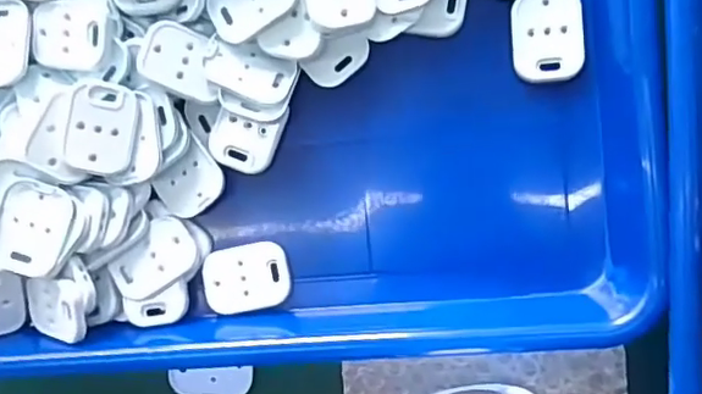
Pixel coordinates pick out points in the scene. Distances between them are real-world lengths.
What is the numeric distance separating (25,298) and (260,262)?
111mm

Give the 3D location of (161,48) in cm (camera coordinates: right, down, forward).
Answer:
(-8.2, -6.4, 29.9)

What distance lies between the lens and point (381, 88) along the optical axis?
31.2 centimetres

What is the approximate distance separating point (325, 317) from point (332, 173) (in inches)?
2.71

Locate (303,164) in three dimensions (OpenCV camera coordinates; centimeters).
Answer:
(-2.2, -1.5, 31.4)

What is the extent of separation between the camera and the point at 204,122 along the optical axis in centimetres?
31.7

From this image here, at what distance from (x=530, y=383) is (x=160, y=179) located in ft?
0.618

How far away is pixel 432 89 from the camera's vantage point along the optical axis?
1.027 feet

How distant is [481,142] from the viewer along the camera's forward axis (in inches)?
12.54

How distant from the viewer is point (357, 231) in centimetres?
32.5

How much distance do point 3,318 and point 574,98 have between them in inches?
10.99

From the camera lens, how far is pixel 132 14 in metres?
0.303

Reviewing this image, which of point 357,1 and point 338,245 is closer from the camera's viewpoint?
point 357,1

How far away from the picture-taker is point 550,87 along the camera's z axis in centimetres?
30.6

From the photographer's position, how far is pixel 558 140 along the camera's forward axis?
31.1 centimetres

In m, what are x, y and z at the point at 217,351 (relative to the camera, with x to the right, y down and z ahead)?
(-0.061, 0.072, 0.317)

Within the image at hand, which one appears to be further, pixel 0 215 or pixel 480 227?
pixel 480 227

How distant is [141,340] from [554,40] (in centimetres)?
22.9

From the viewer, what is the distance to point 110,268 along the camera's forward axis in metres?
0.310

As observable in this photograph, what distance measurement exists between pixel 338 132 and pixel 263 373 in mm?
118
